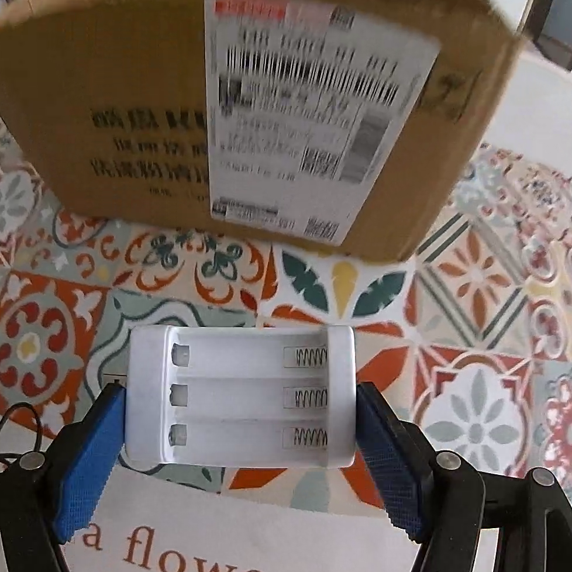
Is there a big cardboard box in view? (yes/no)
yes
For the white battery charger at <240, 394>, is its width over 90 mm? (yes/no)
no
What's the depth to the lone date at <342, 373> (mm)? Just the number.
no lone date visible
